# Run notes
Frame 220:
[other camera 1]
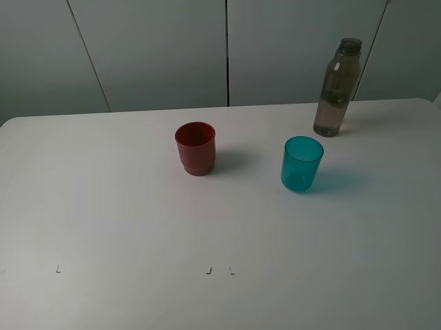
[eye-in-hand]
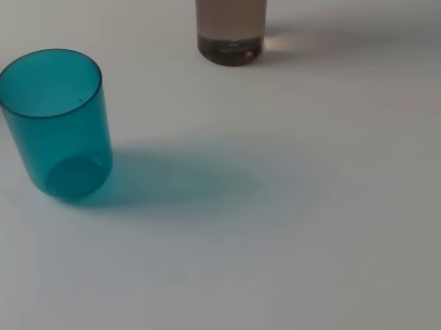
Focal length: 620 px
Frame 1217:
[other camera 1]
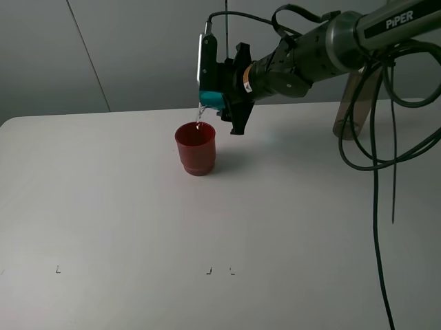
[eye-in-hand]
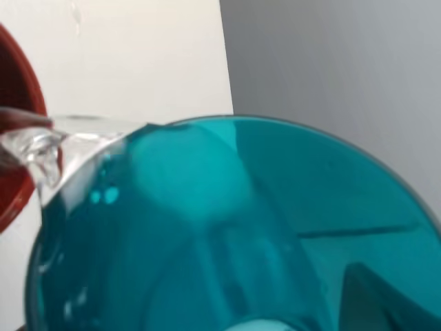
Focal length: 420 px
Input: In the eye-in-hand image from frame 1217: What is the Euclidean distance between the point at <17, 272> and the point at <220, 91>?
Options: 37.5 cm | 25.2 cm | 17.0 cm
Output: 17.0 cm
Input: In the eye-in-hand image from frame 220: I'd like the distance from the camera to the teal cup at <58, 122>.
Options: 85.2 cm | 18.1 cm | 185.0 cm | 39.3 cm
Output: 39.3 cm
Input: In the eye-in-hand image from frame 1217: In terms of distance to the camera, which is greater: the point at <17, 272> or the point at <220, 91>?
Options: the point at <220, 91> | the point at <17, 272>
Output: the point at <220, 91>
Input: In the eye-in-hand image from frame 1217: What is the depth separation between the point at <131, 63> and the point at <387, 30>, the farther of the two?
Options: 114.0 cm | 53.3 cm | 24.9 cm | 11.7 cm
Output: 11.7 cm
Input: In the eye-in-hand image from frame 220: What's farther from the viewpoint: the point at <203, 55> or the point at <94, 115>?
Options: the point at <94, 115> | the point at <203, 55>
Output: the point at <203, 55>
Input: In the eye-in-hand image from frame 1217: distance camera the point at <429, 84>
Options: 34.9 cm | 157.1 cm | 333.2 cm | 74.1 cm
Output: 34.9 cm
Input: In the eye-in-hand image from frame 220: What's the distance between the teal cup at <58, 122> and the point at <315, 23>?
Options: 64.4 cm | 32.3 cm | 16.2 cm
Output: 32.3 cm
